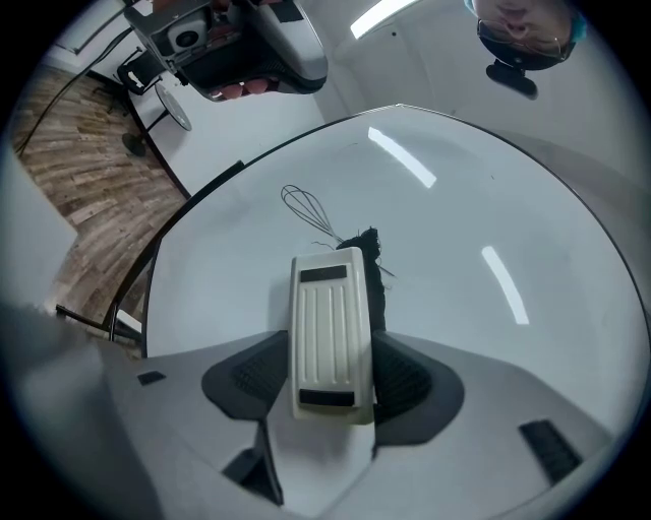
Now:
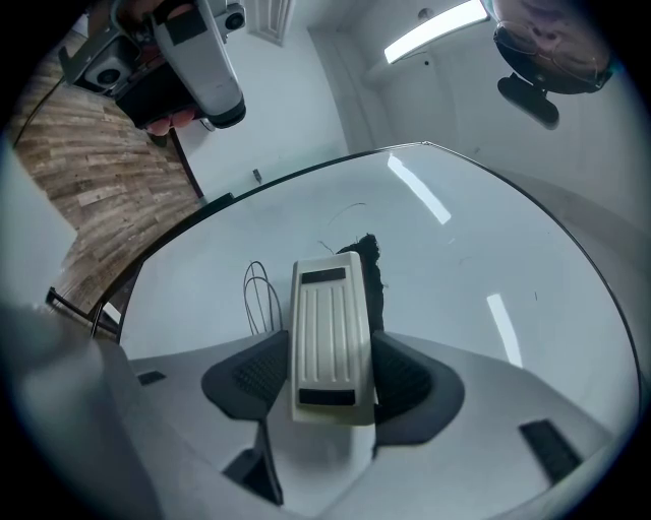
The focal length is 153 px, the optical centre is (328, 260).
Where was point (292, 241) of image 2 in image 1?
[309, 169]
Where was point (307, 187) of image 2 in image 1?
[308, 143]
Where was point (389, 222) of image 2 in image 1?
[375, 149]
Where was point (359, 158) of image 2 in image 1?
[343, 121]
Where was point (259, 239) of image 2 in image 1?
[282, 175]
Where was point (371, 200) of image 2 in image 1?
[360, 141]
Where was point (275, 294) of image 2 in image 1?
[307, 194]
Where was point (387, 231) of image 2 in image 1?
[374, 153]
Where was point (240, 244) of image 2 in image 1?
[266, 182]
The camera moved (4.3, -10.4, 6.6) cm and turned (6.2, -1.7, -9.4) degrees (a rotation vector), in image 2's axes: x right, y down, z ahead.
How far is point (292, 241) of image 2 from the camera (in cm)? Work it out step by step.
In image 1: (309, 169)
Lens distortion: too large to triangulate
Estimated depth ~ 18.1 cm
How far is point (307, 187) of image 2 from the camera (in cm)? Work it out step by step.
In image 1: (308, 143)
Lens distortion: too large to triangulate
Estimated depth ~ 26.1 cm
